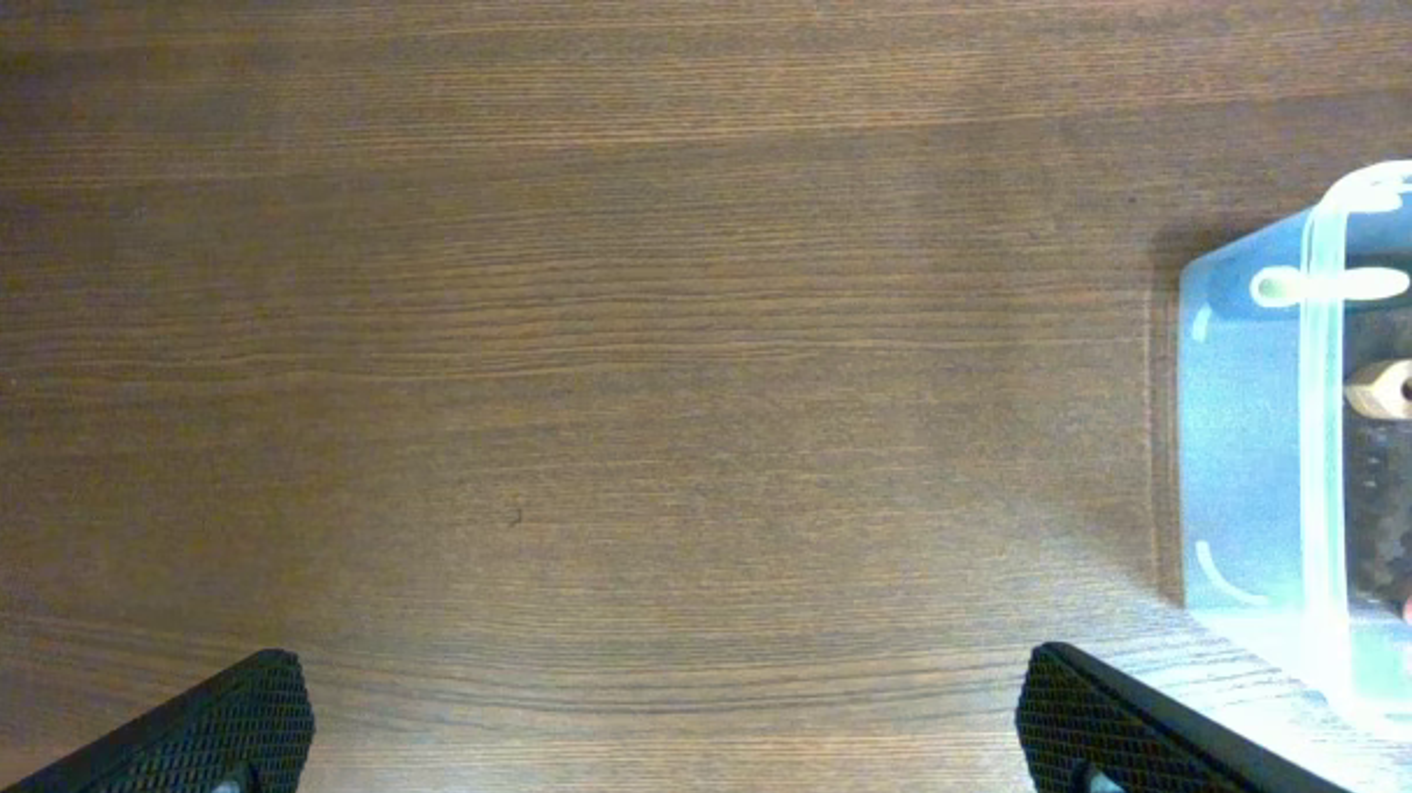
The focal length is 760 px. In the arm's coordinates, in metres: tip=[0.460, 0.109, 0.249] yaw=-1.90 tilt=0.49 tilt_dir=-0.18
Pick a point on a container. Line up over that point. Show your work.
Container: pixel (1296, 301)
Going straight down, the gripper lands at: (710, 508)
Offset right in the picture ≈ 0.198 m
Offset up in the picture ≈ 0.080 m
Picture right, in the arm's axes = (cos(yaw), sin(yaw)) = (cos(-1.90), sin(-1.90)) = (-0.323, -0.946)
Picture up, in the arm's axes = (-sin(yaw), cos(yaw)) = (0.946, -0.323)
Move = offset right × picture right + offset up × picture up = 0.198 × (-0.323, -0.946) + 0.080 × (0.946, -0.323) = (0.012, -0.213) m
Target = tip + move = (0.460, 0.109) + (0.012, -0.213) = (0.472, -0.104) m
Length of the move = √(0.012² + (-0.213)²) = 0.213 m
Already lined up (within 0.02 m)? 0.213 ≥ 0.02, so no
